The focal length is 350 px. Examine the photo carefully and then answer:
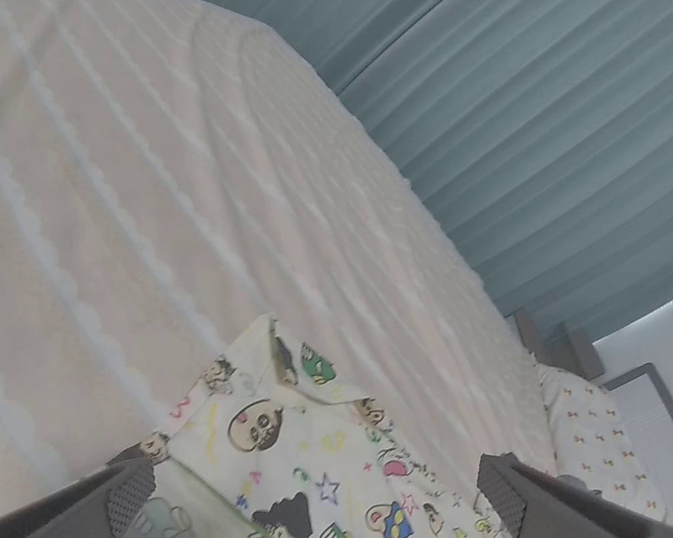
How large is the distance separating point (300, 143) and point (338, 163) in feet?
0.38

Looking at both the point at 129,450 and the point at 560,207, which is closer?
the point at 129,450

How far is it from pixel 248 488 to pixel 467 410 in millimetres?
456

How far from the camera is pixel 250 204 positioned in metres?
0.41

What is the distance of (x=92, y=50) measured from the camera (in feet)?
1.12

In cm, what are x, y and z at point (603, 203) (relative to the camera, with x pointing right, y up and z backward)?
(114.0, 29.0, -126.8)

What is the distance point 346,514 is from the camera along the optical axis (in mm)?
261

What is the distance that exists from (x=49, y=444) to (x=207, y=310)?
0.528 ft

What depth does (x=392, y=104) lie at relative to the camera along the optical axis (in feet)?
4.35

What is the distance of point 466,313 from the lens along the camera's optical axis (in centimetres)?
87.4

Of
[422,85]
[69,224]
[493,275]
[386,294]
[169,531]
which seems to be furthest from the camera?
[493,275]

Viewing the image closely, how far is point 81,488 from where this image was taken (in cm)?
5.9

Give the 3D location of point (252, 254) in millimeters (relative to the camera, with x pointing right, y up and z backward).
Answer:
(-90, 16, -365)

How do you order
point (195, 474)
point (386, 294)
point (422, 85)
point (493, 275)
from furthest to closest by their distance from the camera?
point (493, 275) > point (422, 85) > point (386, 294) > point (195, 474)

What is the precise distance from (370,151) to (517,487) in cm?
104.3

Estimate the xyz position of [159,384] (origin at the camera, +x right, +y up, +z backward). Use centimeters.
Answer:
(-12.2, -7.9, -21.3)

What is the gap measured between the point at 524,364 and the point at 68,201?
50.73 inches

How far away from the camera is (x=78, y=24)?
0.34 metres

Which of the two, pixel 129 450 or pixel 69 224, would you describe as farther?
pixel 69 224

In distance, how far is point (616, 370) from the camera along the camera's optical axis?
4.203 ft

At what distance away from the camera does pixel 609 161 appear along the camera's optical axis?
1191 millimetres

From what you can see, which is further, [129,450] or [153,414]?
[153,414]

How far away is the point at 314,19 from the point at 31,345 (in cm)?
149.4
